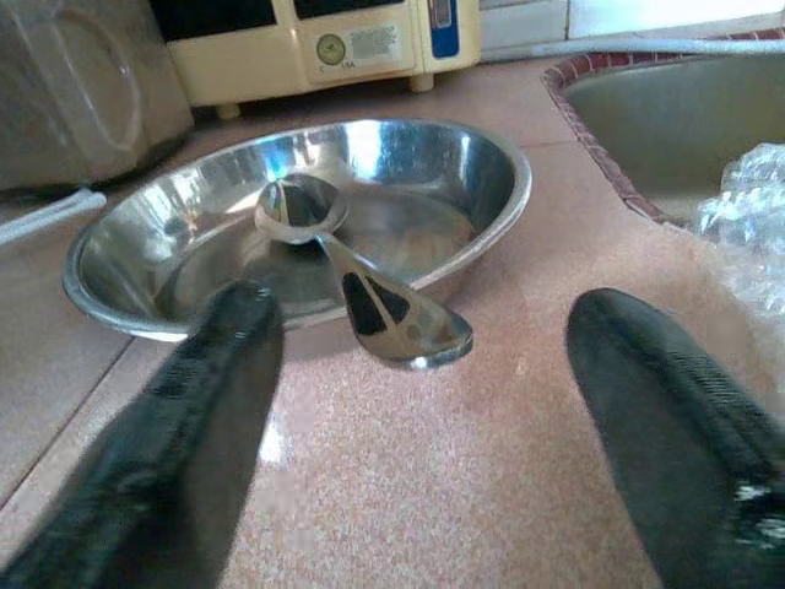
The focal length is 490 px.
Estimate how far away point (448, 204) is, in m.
0.207
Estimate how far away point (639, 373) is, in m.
0.075
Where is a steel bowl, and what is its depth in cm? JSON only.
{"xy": [434, 189], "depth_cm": 21.6}
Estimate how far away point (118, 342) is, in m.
0.175
